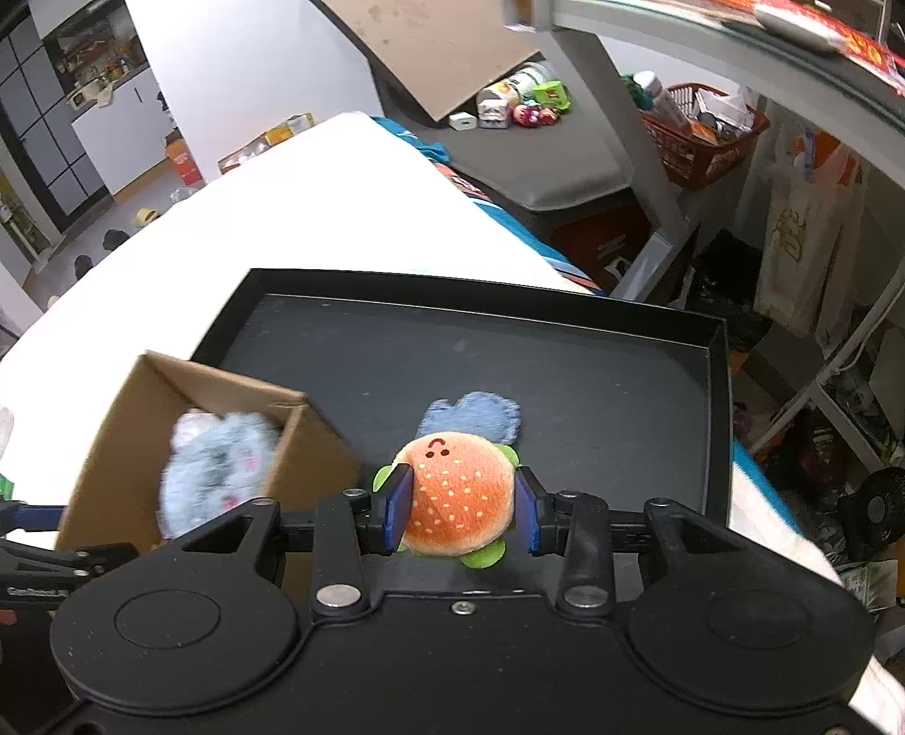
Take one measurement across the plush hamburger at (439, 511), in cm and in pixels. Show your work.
True span ~ 4.2 cm
Endpoints: (429, 555), (459, 433)
Apparent span = sqrt((459 - 429)**2 + (555 - 433)**2) = 126 px
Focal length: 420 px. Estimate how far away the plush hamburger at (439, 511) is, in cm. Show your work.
Depth = focal length * true span / apparent span = 420 * 4.2 / 126 = 14.0 cm
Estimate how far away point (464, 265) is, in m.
0.356
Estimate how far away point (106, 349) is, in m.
0.397
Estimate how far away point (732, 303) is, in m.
0.519
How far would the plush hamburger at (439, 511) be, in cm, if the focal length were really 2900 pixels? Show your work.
Depth = focal length * true span / apparent span = 2900 * 4.2 / 126 = 96.7 cm
